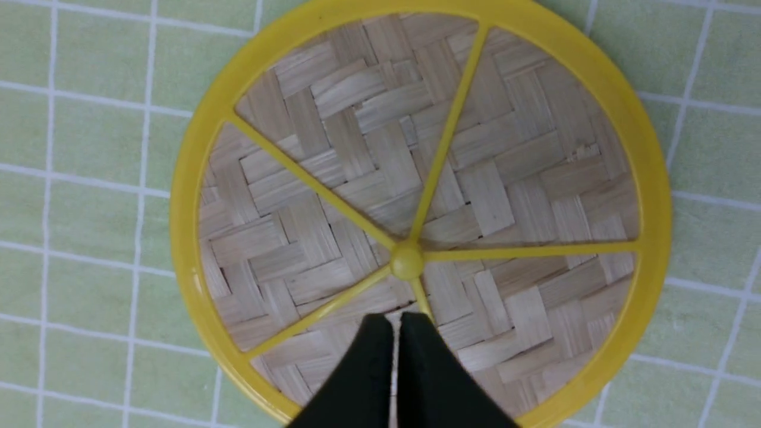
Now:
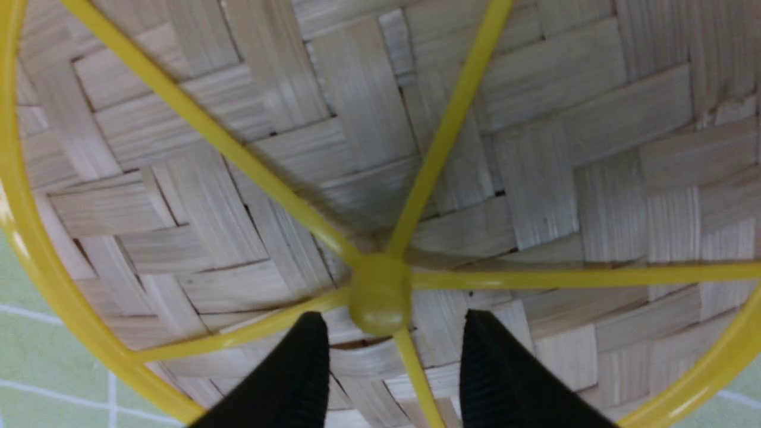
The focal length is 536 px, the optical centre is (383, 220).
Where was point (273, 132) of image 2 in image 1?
[346, 181]
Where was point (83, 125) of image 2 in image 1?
[241, 193]
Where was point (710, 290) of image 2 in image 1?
[606, 261]
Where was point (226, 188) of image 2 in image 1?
[319, 216]
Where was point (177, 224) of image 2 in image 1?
[289, 243]
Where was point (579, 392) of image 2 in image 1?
[541, 345]
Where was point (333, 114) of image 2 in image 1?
[377, 168]
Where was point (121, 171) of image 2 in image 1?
[259, 216]
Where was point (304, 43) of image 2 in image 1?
[362, 135]
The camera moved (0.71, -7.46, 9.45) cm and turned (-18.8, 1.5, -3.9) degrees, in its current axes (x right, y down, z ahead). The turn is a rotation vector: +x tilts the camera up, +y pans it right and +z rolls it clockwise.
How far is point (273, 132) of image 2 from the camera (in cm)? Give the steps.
Match in image 1: (346, 181)
Lens distortion: small
With the camera's turn undone = (346, 181) rotated by (18.8, -1.5, 3.9) degrees = (337, -11)
Disparity in y = -11 - 132 = -143 px
Pixels from centre = -11 - 220 = -231 px
Depth = (focal length × move down - pixels from centre × move ahead) / disparity = (536 × (-7.46) - (-231) × 9.45) / (-143) = (-3998.56 - (-2182.95)) / (-143) = -1815.61 / (-143) = 12.7 cm
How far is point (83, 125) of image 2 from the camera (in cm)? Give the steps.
Match in image 1: (241, 193)
Lens distortion: small
With the camera's turn undone = (241, 193) rotated by (18.8, -1.5, 3.9) degrees = (223, -5)
Disparity in x = 223 - 83 = 140 px
Pixels from centre = 223 - 383 = -160 px
Depth = (focal length × move right - pixels from centre × move ahead) / disparity = (536 × 0.71 - (-160) × 9.45) / 140 = (380.56 - (-1512)) / 140 = 1892.56 / 140 = 13.5 cm
